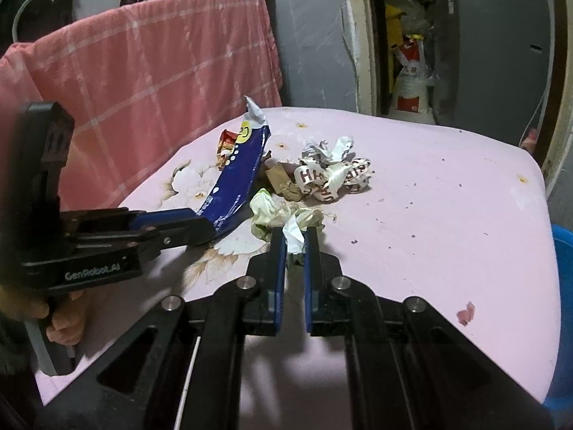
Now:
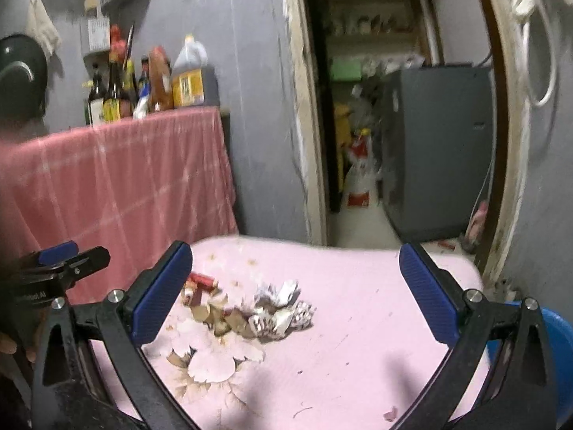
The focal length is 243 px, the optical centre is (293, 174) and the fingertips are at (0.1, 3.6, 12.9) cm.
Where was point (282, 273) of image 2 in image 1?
[335, 135]
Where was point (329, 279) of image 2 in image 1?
[388, 143]
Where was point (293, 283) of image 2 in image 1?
[348, 142]
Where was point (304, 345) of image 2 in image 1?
[360, 211]
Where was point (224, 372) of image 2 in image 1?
[257, 241]
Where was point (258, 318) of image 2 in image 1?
[307, 168]
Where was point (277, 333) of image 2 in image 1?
[328, 192]
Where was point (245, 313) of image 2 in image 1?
[290, 169]
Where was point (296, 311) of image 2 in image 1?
[352, 166]
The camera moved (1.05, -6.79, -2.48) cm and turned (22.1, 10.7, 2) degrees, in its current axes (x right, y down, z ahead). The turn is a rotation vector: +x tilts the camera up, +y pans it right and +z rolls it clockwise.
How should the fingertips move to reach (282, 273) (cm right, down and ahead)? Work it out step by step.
Same point in image 1: (335, 135)
Lens distortion: too large to triangulate
Depth ~ 30.4 cm
Right of the camera ~ -1.5 cm
Down from the camera ~ 13.2 cm
Offset = (right, down, depth) - fingertips = (-1.5, 13.2, 30.4) - (0.1, 3.6, 12.9) = (-1.6, 9.6, 17.5) cm
Between the fingers? no
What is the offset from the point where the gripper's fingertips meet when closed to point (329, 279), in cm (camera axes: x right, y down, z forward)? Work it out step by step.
Same point in image 1: (388, 143)
Lens distortion: too large to triangulate
Depth ~ 27.9 cm
Right of the camera ~ 4.4 cm
Down from the camera ~ 13.0 cm
Offset = (right, down, depth) - fingertips = (4.4, 13.0, 27.9) - (0.1, 3.6, 12.9) = (4.3, 9.4, 15.0) cm
Between the fingers? no
